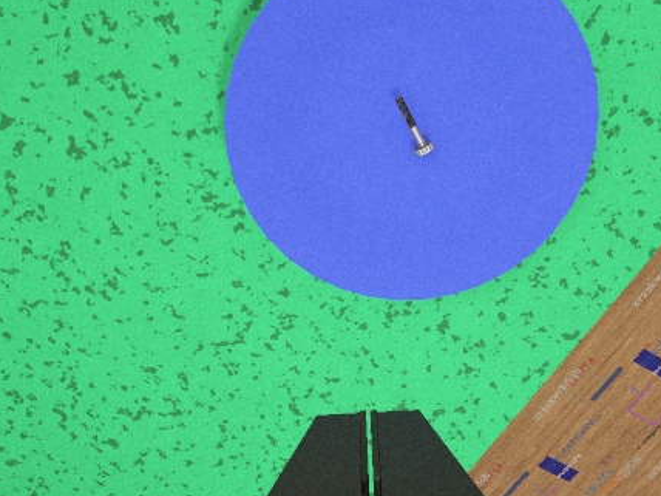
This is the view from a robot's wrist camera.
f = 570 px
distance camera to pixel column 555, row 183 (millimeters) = 394
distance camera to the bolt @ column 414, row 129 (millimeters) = 386
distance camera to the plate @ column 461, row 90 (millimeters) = 383
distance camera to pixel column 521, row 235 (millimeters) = 411
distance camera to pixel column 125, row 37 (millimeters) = 384
